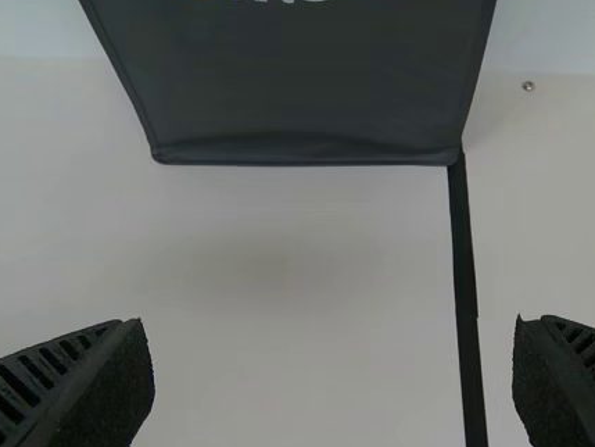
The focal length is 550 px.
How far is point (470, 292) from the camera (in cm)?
48.1
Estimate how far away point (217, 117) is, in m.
0.474
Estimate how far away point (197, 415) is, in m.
0.425
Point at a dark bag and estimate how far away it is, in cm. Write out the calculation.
Position in the image: (246, 63)
Opposite edges: (114, 65), (479, 65)
Size in pixels = 479 - 114 = 365 px
Actual size ≈ 28.9 cm
Depth = focal length · actual size / size in pixels = 550 · 28.9 / 365 = 43.5 cm
